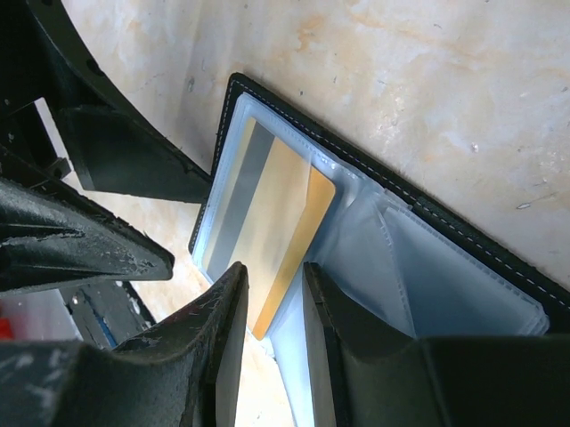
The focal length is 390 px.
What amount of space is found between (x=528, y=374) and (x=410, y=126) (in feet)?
0.330

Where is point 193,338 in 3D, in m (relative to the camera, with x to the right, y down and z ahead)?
(-0.018, 0.025, 0.076)

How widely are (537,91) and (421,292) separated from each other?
63 mm

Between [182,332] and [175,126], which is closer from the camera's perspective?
[182,332]

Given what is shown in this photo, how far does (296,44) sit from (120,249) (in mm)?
104

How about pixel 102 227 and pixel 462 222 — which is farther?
pixel 102 227

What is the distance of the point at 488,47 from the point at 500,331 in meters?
0.077

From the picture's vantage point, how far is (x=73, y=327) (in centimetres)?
40.4

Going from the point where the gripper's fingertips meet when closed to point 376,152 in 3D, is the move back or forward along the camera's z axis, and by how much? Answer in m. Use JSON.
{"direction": "back", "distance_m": 0.018}

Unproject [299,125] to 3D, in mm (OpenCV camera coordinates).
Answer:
(6, -33, 147)

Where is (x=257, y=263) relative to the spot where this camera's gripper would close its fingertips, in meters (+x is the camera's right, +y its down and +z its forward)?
(-0.009, 0.001, 0.020)

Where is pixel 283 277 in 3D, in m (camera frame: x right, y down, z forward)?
(-0.001, 0.026, 0.158)

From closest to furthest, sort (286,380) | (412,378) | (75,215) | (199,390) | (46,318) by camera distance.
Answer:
(412,378) < (199,390) < (75,215) < (286,380) < (46,318)

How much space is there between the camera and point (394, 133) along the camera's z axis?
125 millimetres

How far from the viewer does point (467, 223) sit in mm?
111

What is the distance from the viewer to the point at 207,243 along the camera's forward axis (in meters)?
0.195

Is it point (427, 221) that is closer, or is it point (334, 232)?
point (427, 221)

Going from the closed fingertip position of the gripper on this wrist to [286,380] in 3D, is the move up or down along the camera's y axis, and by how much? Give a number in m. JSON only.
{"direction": "down", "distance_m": 0.053}

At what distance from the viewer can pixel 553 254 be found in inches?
3.82

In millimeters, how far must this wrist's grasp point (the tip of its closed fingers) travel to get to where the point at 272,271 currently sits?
14

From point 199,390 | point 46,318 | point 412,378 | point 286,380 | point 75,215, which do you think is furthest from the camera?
point 46,318

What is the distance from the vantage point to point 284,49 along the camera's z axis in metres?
0.156

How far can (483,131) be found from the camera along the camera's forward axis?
0.349ft

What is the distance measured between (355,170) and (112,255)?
3.79 inches

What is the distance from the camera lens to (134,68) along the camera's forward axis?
25.4cm

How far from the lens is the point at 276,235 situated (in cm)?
15.7

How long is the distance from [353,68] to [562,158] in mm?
71
